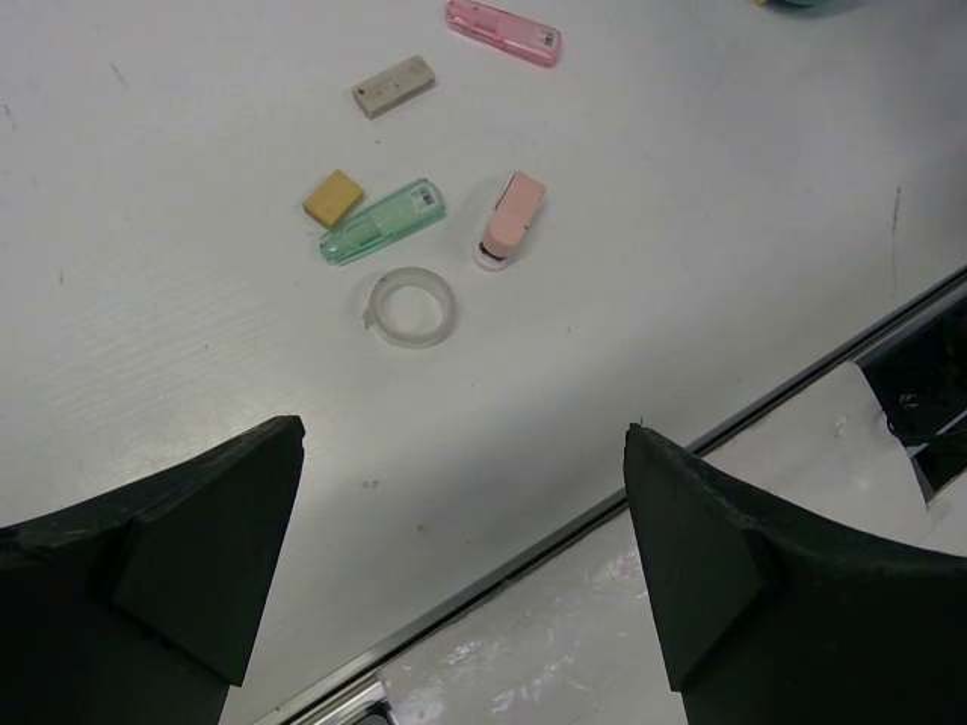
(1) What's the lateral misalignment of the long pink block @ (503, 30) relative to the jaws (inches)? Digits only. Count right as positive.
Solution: 0.7
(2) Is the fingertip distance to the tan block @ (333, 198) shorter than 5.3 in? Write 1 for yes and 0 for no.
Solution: 0
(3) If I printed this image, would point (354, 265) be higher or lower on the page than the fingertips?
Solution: higher
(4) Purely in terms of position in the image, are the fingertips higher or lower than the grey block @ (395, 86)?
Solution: lower
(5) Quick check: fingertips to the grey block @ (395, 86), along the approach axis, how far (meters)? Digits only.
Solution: 0.309
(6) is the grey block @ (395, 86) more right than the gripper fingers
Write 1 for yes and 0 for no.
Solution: 0
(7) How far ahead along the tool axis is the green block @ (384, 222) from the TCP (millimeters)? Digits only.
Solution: 225
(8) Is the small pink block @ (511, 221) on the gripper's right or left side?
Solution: right
